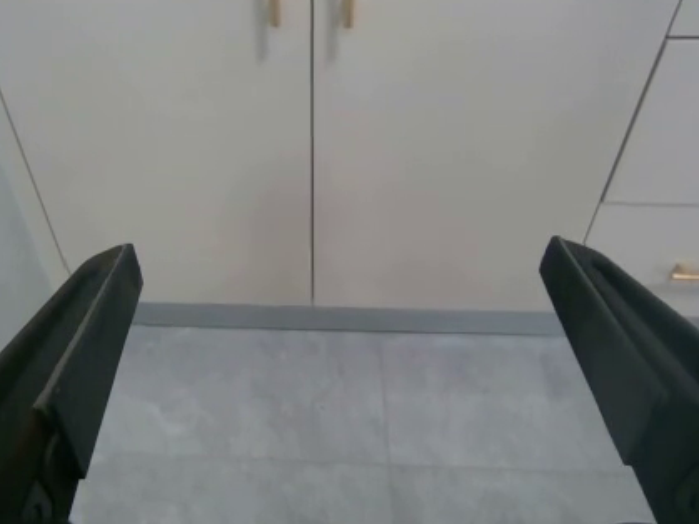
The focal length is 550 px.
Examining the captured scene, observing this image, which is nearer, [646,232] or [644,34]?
[644,34]

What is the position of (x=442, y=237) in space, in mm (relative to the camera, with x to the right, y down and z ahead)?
(135, -35, 821)

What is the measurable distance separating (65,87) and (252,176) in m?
0.25

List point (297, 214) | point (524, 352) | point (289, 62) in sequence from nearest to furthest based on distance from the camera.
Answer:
point (289, 62) → point (297, 214) → point (524, 352)

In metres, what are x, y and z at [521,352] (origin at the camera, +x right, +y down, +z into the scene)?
(0.303, 0.163, 0.990)

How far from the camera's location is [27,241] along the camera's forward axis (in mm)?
766

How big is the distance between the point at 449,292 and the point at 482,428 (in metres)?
0.22

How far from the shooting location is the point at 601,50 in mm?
656

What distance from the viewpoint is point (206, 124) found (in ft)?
2.25

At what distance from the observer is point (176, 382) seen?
2.882 ft

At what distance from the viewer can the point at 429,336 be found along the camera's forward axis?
1.02 meters

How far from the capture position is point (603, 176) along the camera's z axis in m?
0.76

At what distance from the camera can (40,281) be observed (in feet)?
2.64

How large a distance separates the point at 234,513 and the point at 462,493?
0.32 meters

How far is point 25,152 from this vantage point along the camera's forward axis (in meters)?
0.69

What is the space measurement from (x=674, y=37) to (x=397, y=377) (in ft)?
1.98

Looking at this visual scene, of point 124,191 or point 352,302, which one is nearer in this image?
point 124,191

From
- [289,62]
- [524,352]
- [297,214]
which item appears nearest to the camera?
[289,62]

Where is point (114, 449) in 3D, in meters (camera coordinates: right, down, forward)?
(-0.349, 0.277, 0.760)

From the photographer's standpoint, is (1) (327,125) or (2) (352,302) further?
(2) (352,302)

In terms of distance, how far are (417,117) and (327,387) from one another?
460 millimetres

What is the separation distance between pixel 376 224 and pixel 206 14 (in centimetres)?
35.8

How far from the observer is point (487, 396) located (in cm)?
90.8
